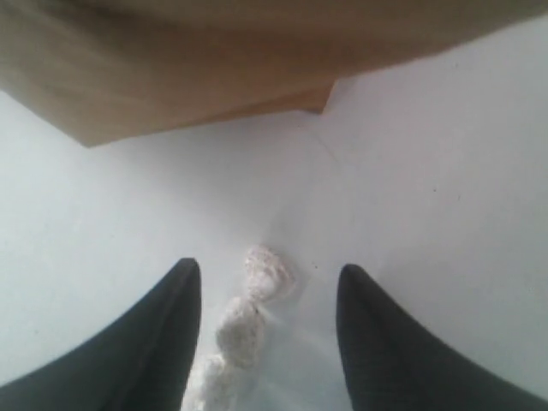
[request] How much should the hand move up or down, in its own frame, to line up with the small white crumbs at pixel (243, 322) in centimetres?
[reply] 1.7 down
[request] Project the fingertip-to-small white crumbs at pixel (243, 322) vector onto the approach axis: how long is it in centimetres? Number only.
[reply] 1.2
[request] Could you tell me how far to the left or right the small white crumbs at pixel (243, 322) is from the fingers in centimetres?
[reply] 0.9 to the left
